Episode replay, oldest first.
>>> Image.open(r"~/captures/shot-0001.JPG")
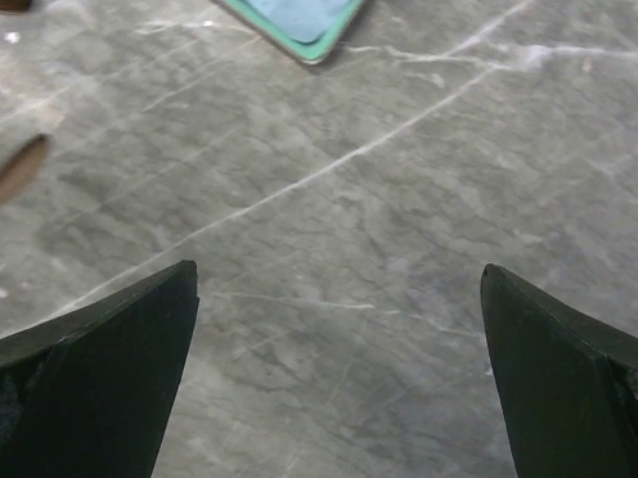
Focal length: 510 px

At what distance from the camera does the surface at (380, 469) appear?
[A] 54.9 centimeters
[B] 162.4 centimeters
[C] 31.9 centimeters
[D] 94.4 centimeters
[C]
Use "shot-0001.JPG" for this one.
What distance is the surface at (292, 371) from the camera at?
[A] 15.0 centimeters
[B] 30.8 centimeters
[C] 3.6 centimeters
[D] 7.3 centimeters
[B]
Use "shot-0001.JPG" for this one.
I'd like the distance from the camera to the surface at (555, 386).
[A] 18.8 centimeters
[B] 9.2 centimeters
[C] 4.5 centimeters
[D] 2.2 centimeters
[B]
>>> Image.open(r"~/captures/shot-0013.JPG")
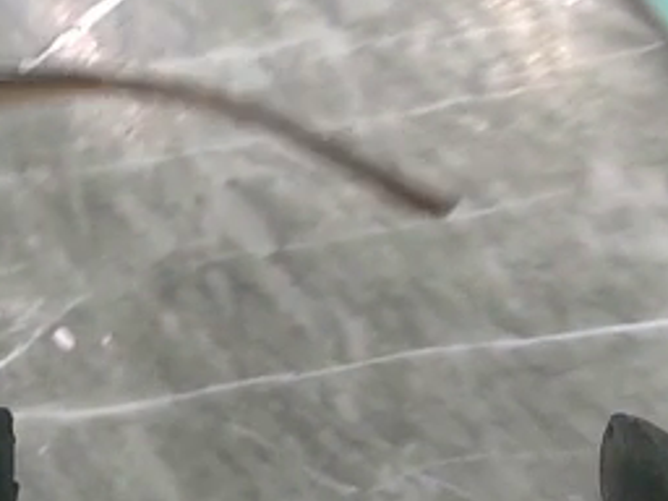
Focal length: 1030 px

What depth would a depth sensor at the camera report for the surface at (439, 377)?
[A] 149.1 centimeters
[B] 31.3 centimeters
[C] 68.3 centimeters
[B]
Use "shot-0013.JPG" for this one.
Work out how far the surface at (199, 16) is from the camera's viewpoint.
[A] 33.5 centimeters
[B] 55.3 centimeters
[A]
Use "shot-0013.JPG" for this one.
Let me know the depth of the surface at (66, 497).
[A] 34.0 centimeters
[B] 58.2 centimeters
[A]
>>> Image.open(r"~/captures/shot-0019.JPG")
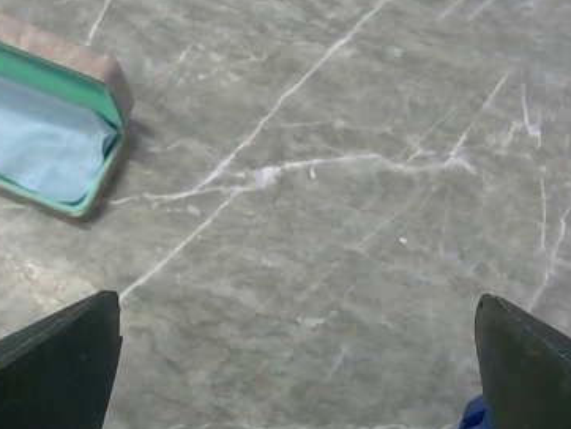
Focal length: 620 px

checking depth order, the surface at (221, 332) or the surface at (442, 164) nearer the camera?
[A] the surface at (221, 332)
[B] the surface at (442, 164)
[A]
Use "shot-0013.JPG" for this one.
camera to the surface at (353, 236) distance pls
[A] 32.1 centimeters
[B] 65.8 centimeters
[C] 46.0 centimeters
[A]
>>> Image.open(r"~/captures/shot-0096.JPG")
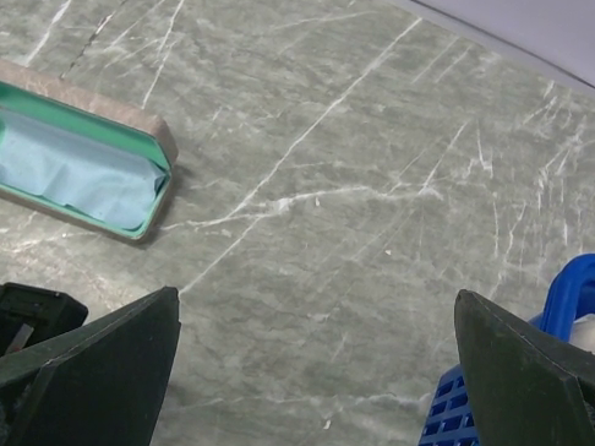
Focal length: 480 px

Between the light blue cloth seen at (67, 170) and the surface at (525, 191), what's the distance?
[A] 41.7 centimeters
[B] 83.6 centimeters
[A]
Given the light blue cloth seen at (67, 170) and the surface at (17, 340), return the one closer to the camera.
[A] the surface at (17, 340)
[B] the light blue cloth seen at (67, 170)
[A]
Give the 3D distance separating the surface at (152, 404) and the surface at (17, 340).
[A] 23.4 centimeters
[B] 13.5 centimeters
[B]
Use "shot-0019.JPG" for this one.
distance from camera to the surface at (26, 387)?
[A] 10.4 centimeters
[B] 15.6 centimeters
[A]
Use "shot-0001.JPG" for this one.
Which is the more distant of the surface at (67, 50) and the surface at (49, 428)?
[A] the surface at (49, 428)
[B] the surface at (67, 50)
[B]
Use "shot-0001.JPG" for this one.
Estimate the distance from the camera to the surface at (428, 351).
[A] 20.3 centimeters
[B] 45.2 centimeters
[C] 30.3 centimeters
[C]
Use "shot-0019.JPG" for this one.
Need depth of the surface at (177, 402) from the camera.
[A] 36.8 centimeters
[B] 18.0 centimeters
[A]
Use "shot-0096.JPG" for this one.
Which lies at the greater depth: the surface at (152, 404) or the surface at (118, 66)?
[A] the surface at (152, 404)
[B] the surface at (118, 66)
[B]
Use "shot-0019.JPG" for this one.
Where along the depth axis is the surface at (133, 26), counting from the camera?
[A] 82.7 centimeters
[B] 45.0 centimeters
[B]
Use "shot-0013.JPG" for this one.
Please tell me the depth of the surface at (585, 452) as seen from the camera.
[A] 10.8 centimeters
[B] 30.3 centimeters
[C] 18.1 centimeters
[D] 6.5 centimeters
[B]
